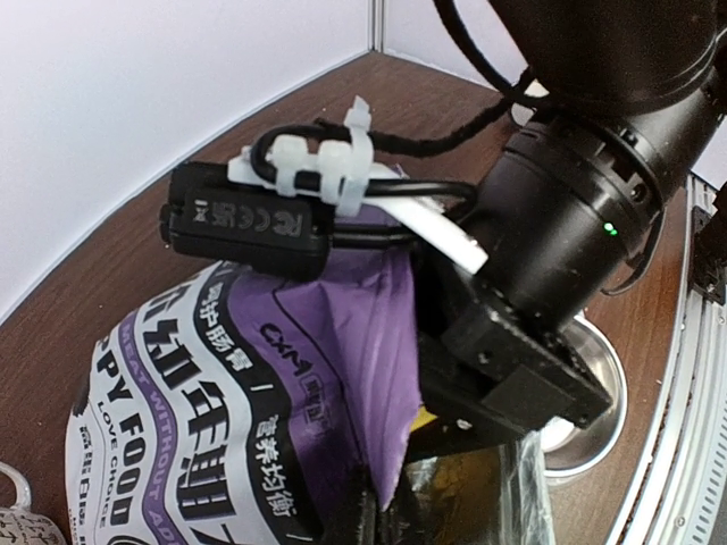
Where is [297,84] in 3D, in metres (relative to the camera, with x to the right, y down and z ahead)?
(-0.143, -0.377, 0.647)

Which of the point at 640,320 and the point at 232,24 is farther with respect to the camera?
the point at 232,24

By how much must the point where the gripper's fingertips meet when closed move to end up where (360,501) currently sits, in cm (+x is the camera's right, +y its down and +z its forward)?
(-0.4, -0.6, -2.0)

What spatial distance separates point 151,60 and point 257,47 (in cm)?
19.5

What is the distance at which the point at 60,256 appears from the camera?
420 millimetres

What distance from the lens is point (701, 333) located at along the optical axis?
36.0cm

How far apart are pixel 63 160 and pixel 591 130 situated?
56.5 cm

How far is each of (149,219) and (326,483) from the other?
0.475 m

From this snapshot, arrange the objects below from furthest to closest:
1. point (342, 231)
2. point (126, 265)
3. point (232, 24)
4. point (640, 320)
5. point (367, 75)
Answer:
point (367, 75), point (232, 24), point (126, 265), point (640, 320), point (342, 231)

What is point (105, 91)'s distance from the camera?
378mm

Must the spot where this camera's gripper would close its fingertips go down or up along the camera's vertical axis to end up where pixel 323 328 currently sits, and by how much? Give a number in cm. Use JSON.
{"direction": "up", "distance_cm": 3.9}

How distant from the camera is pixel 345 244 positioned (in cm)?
11.3

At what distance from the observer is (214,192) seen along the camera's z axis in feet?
0.311

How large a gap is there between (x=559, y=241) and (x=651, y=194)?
0.120 feet

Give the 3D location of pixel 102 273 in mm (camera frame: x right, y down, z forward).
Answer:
(-341, -14, 401)

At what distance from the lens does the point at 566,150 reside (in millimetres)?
96

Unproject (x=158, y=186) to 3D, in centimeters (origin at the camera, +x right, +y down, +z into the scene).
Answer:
(-31.4, -14.2, 48.9)

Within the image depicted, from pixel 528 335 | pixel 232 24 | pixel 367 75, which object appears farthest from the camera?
pixel 367 75

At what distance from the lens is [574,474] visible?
0.764ft

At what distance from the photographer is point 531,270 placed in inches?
4.02

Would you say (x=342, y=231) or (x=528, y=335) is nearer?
(x=528, y=335)

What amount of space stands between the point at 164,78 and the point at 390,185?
0.542 meters

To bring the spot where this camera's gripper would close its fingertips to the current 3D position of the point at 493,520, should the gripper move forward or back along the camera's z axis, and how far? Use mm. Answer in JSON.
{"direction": "forward", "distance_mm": 18}

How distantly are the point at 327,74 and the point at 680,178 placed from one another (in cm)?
71.7

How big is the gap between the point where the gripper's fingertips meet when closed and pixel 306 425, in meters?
0.029

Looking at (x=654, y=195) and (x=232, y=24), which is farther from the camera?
(x=232, y=24)

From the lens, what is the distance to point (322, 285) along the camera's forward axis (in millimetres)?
113
